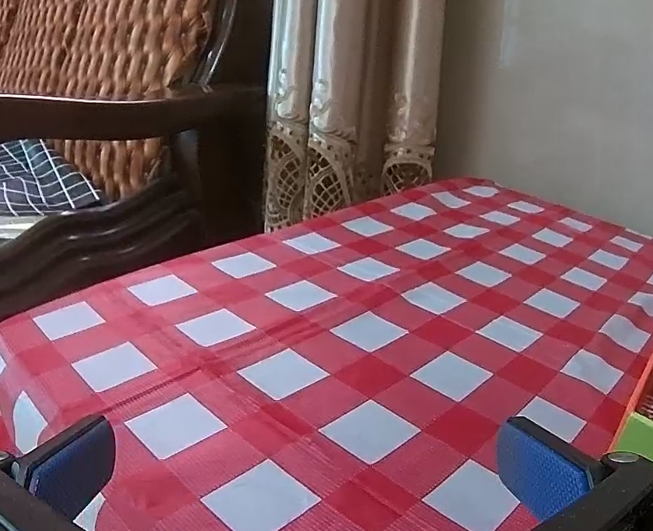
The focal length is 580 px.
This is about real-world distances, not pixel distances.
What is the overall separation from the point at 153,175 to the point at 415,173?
0.371 metres

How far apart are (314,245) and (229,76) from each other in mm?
432

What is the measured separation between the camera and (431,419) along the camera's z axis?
0.859ft

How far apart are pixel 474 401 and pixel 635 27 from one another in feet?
1.625

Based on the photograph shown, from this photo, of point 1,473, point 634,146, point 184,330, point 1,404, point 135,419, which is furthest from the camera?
point 634,146

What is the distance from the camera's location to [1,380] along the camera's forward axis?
27.1cm

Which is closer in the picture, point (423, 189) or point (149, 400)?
point (149, 400)

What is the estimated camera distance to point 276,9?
67.9 centimetres

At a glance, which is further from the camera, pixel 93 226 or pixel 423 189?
pixel 93 226

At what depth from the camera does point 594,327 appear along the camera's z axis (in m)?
0.357

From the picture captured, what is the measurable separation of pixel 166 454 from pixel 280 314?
133mm

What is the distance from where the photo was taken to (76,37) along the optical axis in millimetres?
1042

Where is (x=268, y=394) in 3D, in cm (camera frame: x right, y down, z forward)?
(-2.7, 6.1, 27.2)

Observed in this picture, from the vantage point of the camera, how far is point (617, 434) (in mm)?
179

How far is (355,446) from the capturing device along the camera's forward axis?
24.3 centimetres

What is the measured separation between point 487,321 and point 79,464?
0.284 metres

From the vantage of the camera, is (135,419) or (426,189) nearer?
(135,419)

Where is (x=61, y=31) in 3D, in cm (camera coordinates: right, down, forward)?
(-56.4, -50.8, 109.1)

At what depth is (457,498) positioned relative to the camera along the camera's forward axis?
0.216 meters

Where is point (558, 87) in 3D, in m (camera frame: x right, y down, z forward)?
(0.270, -0.207, 0.619)

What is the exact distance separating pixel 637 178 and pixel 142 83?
2.308 ft

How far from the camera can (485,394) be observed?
0.926ft

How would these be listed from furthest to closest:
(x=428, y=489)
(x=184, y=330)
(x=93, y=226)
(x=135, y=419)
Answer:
1. (x=93, y=226)
2. (x=184, y=330)
3. (x=135, y=419)
4. (x=428, y=489)
